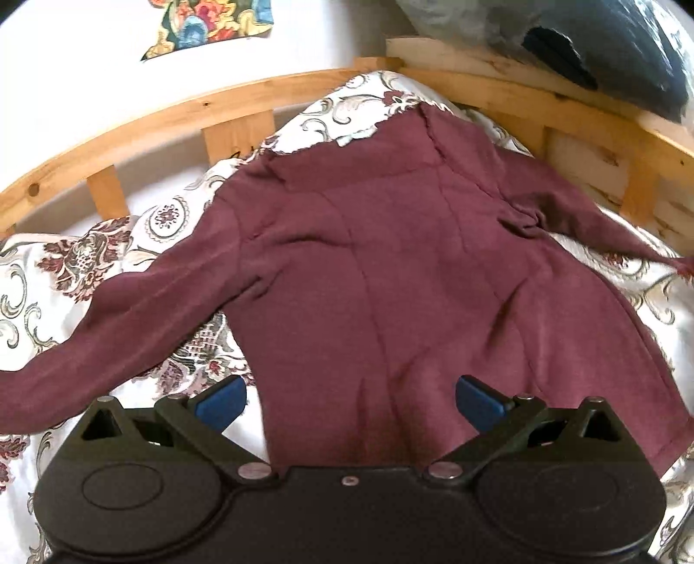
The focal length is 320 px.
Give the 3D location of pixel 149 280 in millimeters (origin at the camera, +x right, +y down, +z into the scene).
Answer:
(-194, -18, 271)

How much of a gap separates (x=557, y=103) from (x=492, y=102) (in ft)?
0.362

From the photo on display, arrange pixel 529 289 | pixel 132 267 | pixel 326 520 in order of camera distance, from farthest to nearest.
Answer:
1. pixel 132 267
2. pixel 529 289
3. pixel 326 520

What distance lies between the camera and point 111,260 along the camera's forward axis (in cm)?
33.2

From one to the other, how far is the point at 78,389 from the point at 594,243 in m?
0.564

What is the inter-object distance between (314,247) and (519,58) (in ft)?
1.270

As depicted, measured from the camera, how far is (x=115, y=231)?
1.155 ft

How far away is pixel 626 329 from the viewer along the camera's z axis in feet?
0.681

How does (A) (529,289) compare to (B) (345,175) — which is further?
(B) (345,175)

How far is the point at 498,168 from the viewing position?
0.380m

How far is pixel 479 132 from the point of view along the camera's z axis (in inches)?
15.51

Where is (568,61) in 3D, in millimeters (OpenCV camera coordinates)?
(255, -278, 236)

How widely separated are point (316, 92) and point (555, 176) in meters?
0.401

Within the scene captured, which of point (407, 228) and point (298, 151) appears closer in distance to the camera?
point (407, 228)

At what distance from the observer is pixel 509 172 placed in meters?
0.376

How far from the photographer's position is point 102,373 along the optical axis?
0.228 m

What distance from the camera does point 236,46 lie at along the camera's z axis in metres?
0.401
